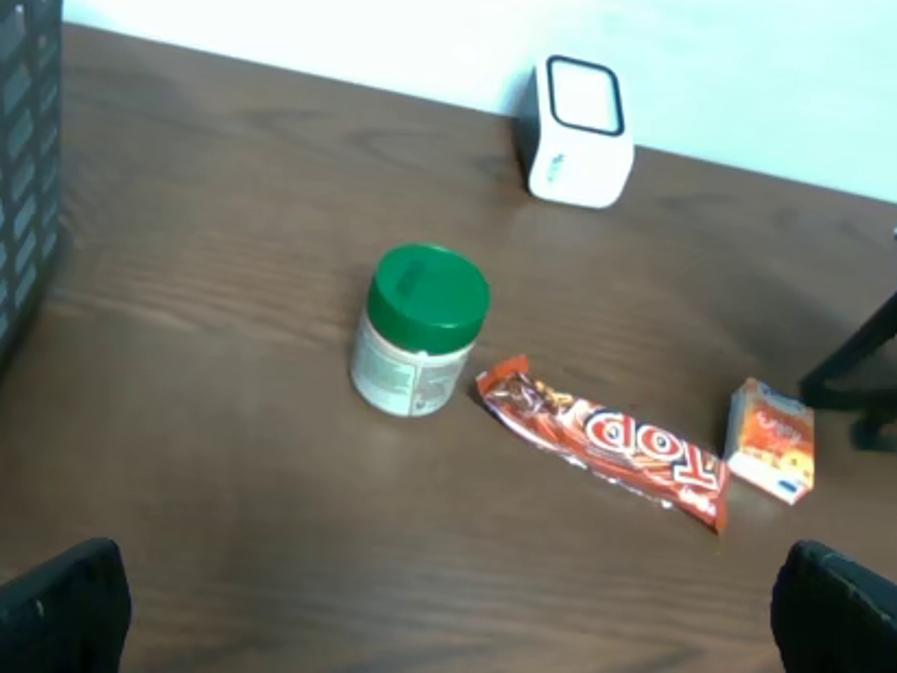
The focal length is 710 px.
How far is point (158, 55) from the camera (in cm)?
61.3
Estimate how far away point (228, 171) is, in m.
0.533
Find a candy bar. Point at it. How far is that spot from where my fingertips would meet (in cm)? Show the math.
Where the fingertips would meet: pixel (440, 580), depth ≈ 9.5 cm
Candy bar: pixel (594, 435), depth ≈ 43.4 cm
Ahead = object depth - fingertip depth = 43.4 - 9.5 = 33.9 cm
Right of the fingertips ≈ 9.1 cm
Down from the fingertips ≈ 3.1 cm
Total distance = √(ahead² + right² + down²) = √(33.9² + 9.1² + 3.1²) = 35.2 cm
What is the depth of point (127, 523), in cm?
33.9
